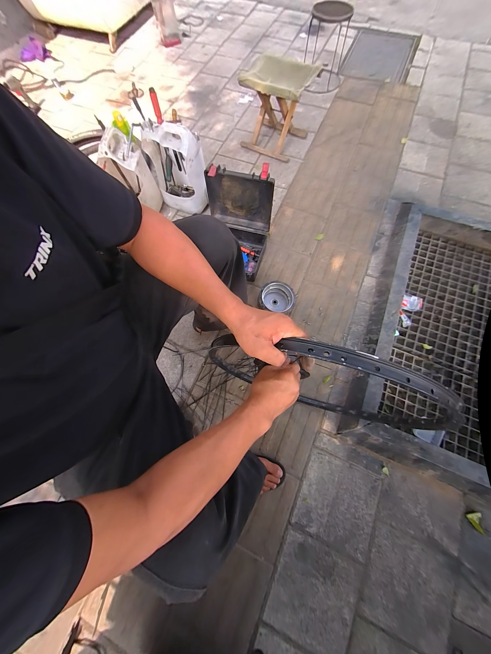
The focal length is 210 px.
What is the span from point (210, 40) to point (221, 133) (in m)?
1.030

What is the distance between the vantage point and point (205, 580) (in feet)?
0.929

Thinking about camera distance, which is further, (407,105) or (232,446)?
(407,105)

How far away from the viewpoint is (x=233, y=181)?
0.823 metres

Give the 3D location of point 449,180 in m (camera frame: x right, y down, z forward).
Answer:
(1.056, -0.756, 1.089)

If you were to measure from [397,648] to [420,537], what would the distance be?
0.869 feet

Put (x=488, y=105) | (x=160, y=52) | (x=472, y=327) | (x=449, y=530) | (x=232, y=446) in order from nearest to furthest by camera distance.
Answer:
(x=232, y=446) → (x=449, y=530) → (x=472, y=327) → (x=488, y=105) → (x=160, y=52)

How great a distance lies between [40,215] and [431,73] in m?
2.350

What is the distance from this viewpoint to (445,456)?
2.193 ft

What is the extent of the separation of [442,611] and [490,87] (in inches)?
99.20

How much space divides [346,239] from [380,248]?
0.524 feet

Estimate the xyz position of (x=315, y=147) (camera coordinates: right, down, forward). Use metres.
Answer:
(0.406, -1.038, 1.216)

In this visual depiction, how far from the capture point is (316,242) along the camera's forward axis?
1.018 metres

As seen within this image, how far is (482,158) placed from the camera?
43.89 inches

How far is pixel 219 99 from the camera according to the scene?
1.384 meters

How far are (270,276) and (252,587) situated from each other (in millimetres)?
1068

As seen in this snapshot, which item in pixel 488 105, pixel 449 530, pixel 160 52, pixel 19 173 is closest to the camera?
pixel 19 173

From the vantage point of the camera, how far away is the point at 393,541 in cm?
64.3

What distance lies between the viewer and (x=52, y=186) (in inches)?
8.28

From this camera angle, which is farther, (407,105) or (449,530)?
(407,105)

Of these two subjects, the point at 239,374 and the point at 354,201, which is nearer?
the point at 239,374

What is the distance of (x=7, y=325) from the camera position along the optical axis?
16.0 cm

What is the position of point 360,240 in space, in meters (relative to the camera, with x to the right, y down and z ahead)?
(0.548, -0.413, 1.003)
